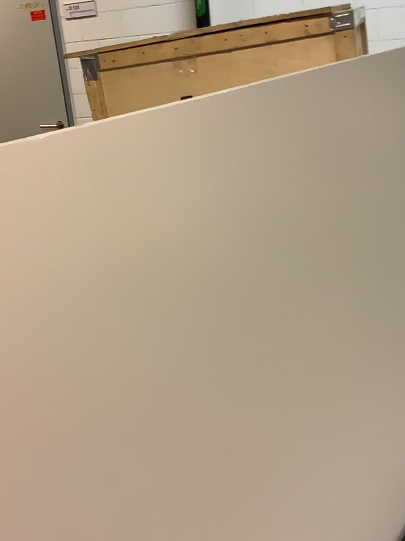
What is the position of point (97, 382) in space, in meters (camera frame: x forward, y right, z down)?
(1.12, -0.18, 0.20)

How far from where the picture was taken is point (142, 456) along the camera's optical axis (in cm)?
121

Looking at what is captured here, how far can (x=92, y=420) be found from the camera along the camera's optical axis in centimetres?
111

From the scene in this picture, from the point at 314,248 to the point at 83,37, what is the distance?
8.58ft

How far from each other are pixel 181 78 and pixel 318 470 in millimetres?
1155

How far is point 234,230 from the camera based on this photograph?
1.36m

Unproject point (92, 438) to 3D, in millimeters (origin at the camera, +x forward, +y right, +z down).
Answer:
(1115, -193, 292)

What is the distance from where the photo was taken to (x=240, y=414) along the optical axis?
4.68 ft

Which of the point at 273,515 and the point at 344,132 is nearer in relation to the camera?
the point at 273,515

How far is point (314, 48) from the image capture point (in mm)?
1708

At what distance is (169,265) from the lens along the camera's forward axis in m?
1.23

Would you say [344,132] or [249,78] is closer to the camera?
[344,132]

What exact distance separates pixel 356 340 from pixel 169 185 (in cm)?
87

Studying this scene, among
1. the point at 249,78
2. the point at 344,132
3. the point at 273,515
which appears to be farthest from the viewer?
the point at 249,78

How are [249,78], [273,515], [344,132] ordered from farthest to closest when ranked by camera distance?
[249,78], [344,132], [273,515]

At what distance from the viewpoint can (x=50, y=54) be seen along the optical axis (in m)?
3.73

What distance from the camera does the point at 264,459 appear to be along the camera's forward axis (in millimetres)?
1493

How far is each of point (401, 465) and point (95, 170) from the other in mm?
1441

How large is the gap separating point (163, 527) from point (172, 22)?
2.85m

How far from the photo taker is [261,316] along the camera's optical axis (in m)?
1.46

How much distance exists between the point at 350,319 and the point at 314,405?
0.90 feet

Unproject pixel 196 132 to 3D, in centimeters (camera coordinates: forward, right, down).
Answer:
(124, -1, -28)
